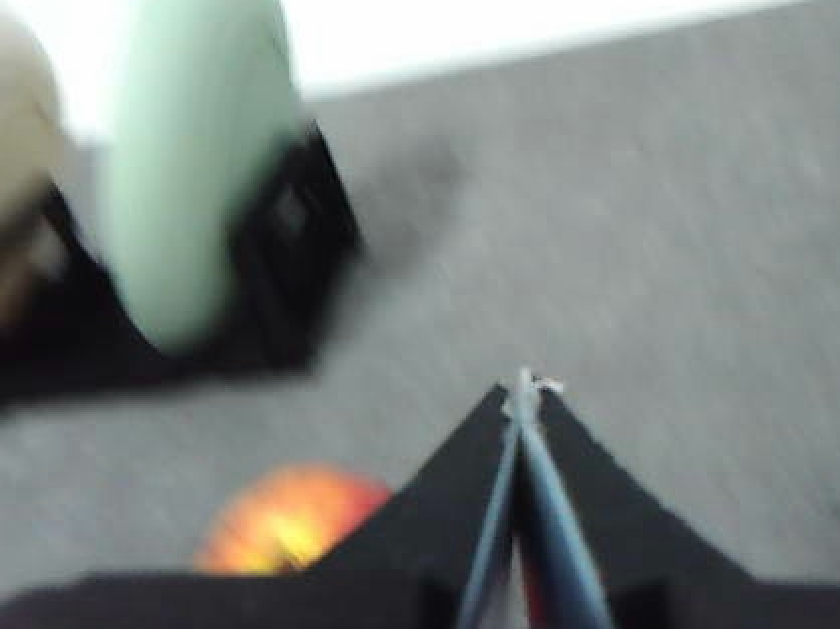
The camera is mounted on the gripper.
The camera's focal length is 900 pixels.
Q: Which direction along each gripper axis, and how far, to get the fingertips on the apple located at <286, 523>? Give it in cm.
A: Shift 7.2cm left, 10.8cm down and 10.5cm forward.
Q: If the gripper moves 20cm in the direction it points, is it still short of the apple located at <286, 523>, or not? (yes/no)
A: no
